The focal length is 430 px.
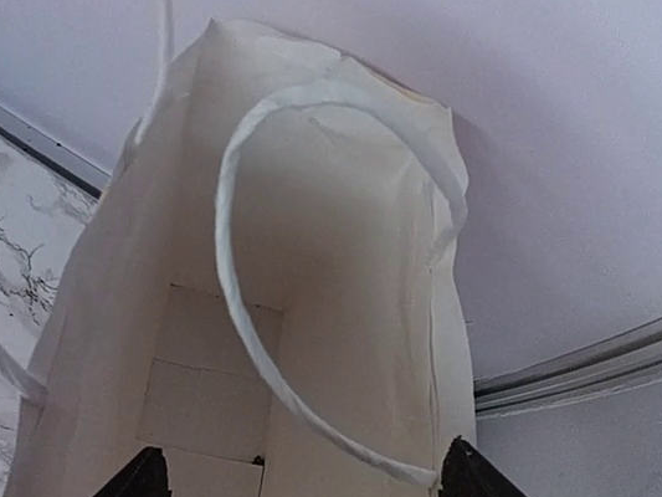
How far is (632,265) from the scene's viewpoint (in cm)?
24.5

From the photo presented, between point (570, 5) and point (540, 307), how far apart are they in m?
0.23

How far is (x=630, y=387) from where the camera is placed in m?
0.29

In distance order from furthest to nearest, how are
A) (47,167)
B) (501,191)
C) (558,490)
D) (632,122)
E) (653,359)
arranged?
(47,167) > (558,490) > (653,359) > (501,191) > (632,122)

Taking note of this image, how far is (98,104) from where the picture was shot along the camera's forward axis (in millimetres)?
313

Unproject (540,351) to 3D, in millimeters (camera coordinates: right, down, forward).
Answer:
(196, 94, 359)

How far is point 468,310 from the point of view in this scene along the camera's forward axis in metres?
0.35

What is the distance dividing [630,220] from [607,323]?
0.12 m

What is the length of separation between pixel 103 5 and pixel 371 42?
186 mm

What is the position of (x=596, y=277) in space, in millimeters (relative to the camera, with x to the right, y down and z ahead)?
(191, 20, 267)

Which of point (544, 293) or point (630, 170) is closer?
point (630, 170)

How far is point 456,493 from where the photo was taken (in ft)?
0.28

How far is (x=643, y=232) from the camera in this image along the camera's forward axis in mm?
222

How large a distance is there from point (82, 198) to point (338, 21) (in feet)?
0.97

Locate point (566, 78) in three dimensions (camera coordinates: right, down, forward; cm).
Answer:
(11.7, -8.3, 17.9)

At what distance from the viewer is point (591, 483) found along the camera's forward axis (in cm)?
26.9

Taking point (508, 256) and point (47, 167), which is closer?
point (508, 256)

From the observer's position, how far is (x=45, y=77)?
1.002 feet

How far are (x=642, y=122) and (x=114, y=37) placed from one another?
33.3 centimetres

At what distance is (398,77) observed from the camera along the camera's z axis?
216mm

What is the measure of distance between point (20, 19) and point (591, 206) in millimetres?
450

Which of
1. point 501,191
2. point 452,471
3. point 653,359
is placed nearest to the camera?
point 452,471

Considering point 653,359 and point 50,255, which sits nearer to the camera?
point 653,359
